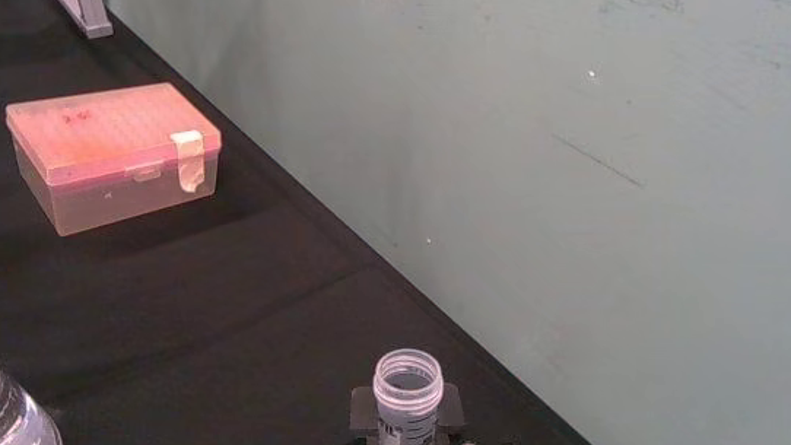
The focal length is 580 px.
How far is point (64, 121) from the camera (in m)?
0.375
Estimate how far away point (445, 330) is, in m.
0.382
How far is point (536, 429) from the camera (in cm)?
33.8
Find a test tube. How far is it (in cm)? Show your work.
Position in the image: (407, 375)
Edges: (378, 434), (434, 434)
Size in pixels = 434 − 378 = 56 px
Real size ≈ 1.4 cm
Distance = focal length × real size / size in pixels = 580 × 1.4 / 56 = 14.5 cm
